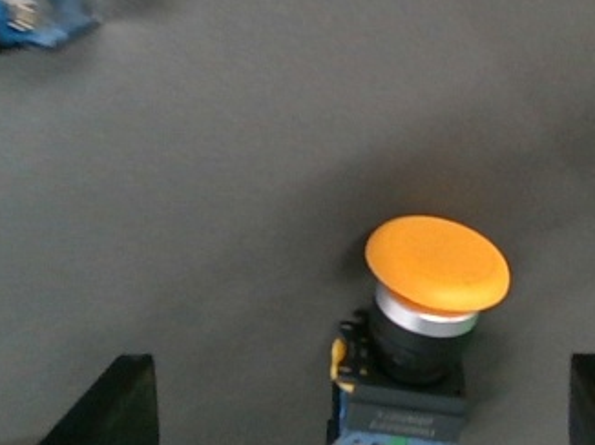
What's the physical length of the yellow-orange-capped button located at (437, 263), in millimeters? Roughly is fine. Leave out the unit.
Answer: 39
How far from the camera would you say the yellow-orange-capped button located at (437, 263) is, in millimeters? Roughly is fine. Leave out the unit.
Answer: 187
